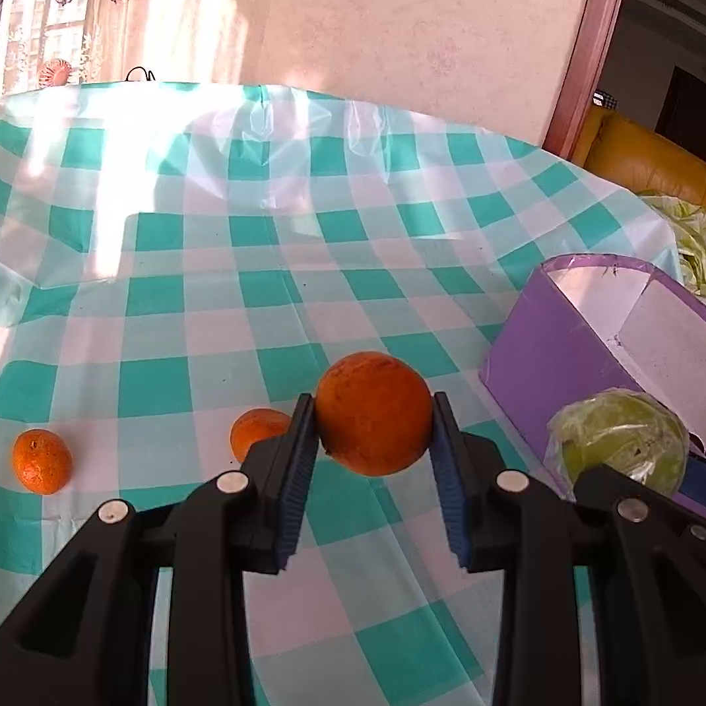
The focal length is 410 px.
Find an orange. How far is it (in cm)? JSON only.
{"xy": [371, 403], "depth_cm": 10.6}
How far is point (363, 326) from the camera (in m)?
0.382
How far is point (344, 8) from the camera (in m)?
0.803
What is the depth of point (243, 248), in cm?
44.4
